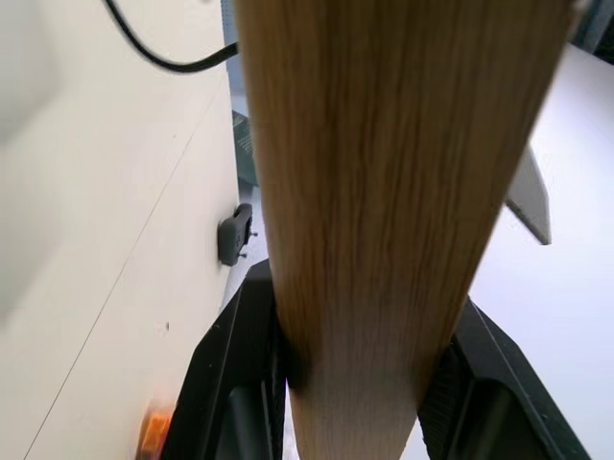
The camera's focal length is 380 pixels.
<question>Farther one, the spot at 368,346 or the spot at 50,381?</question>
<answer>the spot at 50,381</answer>
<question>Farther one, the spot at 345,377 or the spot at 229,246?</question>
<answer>the spot at 229,246</answer>
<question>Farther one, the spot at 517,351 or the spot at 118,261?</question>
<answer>the spot at 118,261</answer>
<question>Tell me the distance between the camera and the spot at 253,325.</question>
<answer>about 6.5 centimeters</answer>
